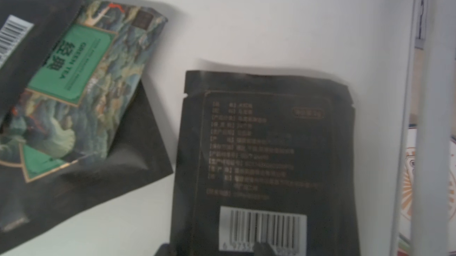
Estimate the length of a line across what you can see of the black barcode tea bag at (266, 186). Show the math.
True size: about 7.5 cm
Edges: (175, 181), (353, 191)
Size in the image = sqrt((353 - 175)^2 + (191 - 181)^2) = 178 px
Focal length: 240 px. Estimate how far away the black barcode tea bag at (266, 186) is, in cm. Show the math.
Distance from the camera = focal length * true size / size in the image = 240 * 7.5 / 178 = 10.1 cm
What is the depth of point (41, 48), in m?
0.11
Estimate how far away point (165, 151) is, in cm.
10.5
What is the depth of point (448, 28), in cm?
9.7
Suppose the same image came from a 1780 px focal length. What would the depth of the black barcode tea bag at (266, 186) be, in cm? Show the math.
Distance from the camera = focal length * true size / size in the image = 1780 * 7.5 / 178 = 75.0 cm
